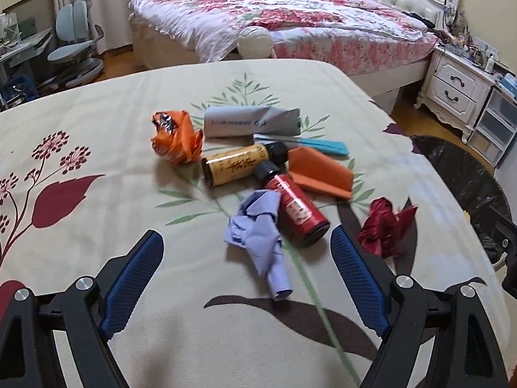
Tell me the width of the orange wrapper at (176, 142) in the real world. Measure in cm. 4.0 cm
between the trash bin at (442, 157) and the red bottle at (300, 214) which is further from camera the trash bin
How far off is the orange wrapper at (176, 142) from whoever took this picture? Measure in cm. 18.9 cm
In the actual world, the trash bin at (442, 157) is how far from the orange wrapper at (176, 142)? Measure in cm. 49.0 cm
